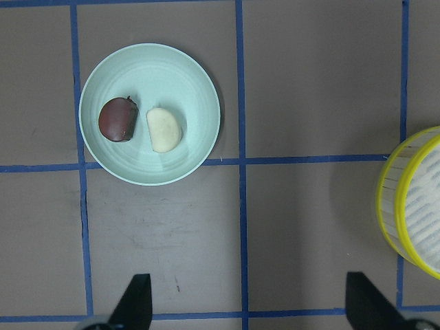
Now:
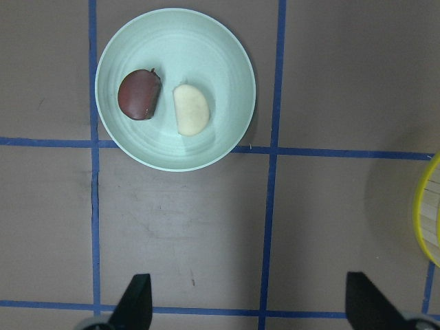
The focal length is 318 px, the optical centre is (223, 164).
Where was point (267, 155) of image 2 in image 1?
[237, 166]
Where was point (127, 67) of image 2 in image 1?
[107, 96]
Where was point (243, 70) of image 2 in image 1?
[207, 92]
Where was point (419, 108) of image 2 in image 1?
[370, 114]
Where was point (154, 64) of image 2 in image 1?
[130, 92]
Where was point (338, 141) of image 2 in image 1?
[300, 149]
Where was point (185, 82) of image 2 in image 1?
[159, 105]
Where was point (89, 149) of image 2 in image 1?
[77, 171]
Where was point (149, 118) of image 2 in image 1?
[128, 139]
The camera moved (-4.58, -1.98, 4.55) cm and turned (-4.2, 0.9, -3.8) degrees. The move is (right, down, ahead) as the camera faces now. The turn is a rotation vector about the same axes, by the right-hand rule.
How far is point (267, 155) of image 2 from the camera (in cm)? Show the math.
In image 1: (237, 166)
Lens distortion: small
Corrected for the turn = (237, 166) rotated by (4.2, -0.9, 3.8) degrees = (233, 143)
Parallax in x = 233 − 267 = -34 px
Pixels from centre = 233 − 223 = 10 px
Depth = (focal length × move right − pixels from centre × move ahead) / parallax = (318 × (-4.58) − 10 × 4.55) / (-34) = (-1456.44 − 45.5) / (-34) = -1501.94 / (-34) = 44.2 cm
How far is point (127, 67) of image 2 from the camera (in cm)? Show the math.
In image 1: (107, 96)
Lens distortion: small
Corrected for the turn = (107, 96) rotated by (4.2, -0.9, 3.8) degrees = (105, 63)
Parallax in x = 105 − 127 = -22 px
Pixels from centre = 105 − 223 = -118 px
Depth = (focal length × move right − pixels from centre × move ahead) / parallax = (318 × (-4.58) − (-118) × 4.55) / (-22) = (-1456.44 − (-536.9)) / (-22) = -919.54 / (-22) = 41.8 cm
